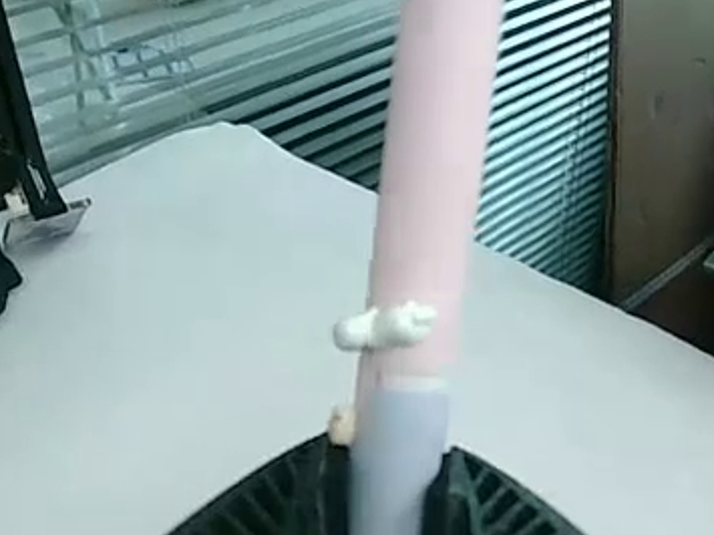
Query: So how much further back is pixel (552, 123) than pixel (87, 340), then?
Result: 60.1 cm
Query: Depth order question: does pixel (232, 59) come after pixel (19, 214) going away from the camera? True or false?
Result: True
Query: Pixel (624, 155) vs pixel (672, 487): how much deeper into the scene is the first?
Result: 73.9 cm
Query: In this photo, does pixel (298, 228) lie less than 50 cm from the point the shot was taken from? True or false?
Result: False
